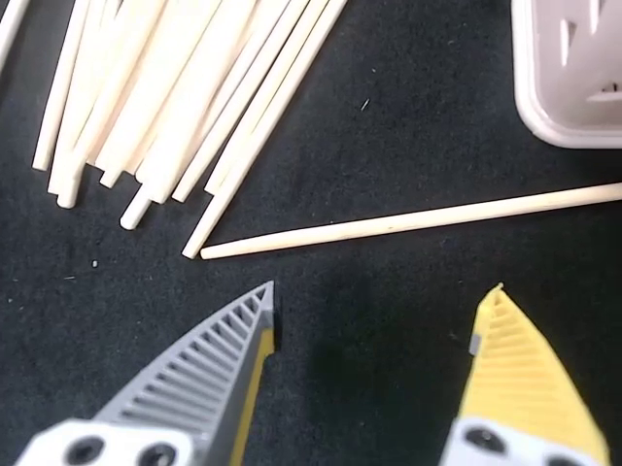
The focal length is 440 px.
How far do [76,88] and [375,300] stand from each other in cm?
13.9

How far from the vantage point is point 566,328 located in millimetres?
146

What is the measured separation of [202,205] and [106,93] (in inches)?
2.23

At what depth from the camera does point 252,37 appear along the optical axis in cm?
16.9

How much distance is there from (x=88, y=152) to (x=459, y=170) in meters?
0.136

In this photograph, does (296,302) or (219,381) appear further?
(296,302)

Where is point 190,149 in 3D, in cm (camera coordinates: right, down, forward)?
(-4.1, -2.9, 16.4)

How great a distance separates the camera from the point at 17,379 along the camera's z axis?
6.33 inches

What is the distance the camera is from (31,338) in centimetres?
16.3

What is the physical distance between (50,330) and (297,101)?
125 mm

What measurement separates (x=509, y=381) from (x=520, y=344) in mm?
14

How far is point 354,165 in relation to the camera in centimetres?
16.1

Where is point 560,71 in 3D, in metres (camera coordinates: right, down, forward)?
(0.080, -0.048, 0.137)

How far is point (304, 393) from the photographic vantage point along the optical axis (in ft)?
0.494

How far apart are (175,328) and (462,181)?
11.5cm

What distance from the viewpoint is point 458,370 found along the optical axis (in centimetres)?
14.7

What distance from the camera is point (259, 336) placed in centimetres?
11.2

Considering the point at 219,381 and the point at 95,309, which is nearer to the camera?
the point at 219,381

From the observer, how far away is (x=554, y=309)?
0.148 metres

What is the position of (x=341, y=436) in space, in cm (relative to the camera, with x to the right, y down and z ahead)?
(1.4, 7.0, 14.7)
